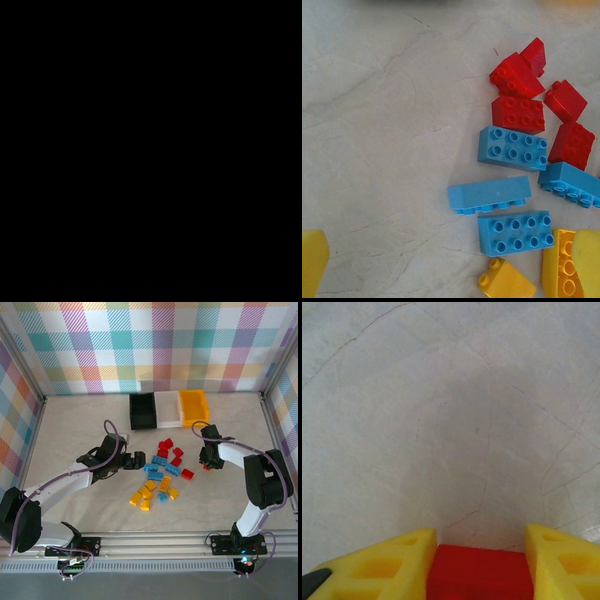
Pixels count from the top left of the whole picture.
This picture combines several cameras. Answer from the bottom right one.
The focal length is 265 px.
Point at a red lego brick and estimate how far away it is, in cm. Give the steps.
Location: (479, 573)
Edge pixels: (430, 572), (529, 572)
Apparent span = 529 - 430 = 99 px
Real span ≈ 3.1 cm
Distance = focal length × real span / apparent span = 265 × 3.1 / 99 = 8.3 cm
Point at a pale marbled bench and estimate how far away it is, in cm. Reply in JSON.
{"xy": [478, 378], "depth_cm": 8.6}
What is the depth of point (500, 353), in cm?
8.4
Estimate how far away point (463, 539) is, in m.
0.10
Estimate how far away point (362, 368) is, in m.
0.09
